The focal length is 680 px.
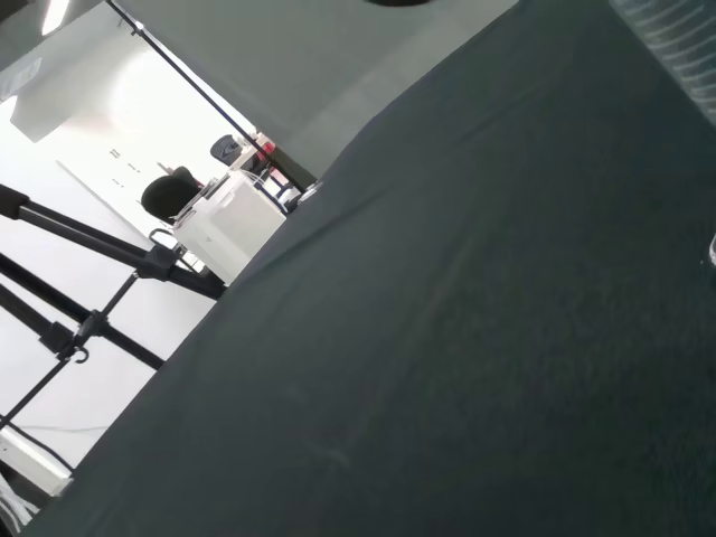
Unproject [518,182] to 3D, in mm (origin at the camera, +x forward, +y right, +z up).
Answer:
(314, 72, 40)

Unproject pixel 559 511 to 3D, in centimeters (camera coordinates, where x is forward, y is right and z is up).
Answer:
(14.8, 4.3, -5.2)

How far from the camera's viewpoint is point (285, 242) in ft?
2.288

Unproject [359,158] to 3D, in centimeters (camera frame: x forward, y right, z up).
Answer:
(74.5, -0.2, 12.2)

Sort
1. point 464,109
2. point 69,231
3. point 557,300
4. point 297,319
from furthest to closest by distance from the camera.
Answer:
point 69,231 → point 464,109 → point 297,319 → point 557,300

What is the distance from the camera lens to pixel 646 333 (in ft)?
0.555

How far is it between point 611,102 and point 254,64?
1655 mm

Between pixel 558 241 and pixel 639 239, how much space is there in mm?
40

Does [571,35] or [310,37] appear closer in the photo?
[571,35]

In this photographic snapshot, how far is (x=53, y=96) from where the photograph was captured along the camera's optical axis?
745.0 cm

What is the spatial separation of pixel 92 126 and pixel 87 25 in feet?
3.693

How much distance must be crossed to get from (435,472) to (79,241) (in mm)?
713

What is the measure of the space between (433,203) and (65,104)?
315.38 inches

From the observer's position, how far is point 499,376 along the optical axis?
205 mm

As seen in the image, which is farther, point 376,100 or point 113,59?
point 113,59

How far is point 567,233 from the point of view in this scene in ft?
0.787

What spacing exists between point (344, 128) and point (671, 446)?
1770mm

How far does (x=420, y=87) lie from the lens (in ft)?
2.599

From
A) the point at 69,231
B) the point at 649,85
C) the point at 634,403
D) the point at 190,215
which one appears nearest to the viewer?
the point at 634,403

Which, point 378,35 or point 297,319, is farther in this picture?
point 378,35

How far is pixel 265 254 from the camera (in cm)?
73.7

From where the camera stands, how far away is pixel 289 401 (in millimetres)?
329

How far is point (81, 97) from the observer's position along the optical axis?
7565 millimetres
